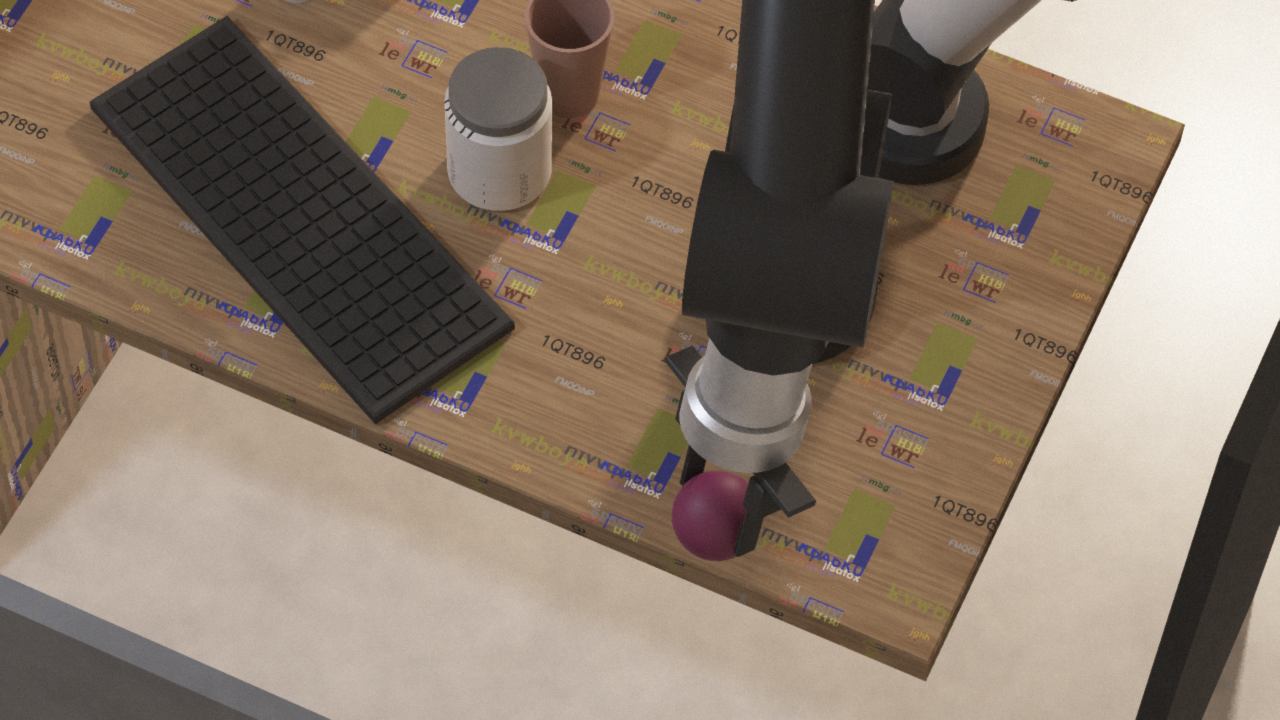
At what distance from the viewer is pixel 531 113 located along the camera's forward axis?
270.4 cm

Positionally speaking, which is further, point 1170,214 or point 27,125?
point 1170,214

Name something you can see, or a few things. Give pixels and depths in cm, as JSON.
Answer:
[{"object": "jar", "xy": [498, 129], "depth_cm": 270.0}, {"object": "keyboard", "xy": [302, 218], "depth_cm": 276.7}]

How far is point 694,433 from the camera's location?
2210 millimetres

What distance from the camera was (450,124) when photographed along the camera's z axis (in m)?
2.726

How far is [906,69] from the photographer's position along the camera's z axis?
8.863 ft

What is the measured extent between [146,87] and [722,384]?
31.87 inches

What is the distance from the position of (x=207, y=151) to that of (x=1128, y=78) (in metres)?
1.219

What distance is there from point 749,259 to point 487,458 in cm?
65.2

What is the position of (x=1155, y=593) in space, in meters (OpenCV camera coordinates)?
(0.474, 0.215, 3.396)

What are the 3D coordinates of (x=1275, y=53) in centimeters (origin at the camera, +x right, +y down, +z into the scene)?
(63.8, -30.8, 371.3)

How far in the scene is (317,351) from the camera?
2.712 meters

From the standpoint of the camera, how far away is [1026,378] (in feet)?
8.952

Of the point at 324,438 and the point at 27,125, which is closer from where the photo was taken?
the point at 27,125

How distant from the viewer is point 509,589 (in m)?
3.384

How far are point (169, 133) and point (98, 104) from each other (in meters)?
0.062

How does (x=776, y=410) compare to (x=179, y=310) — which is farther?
(x=179, y=310)

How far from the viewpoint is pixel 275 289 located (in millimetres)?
2738
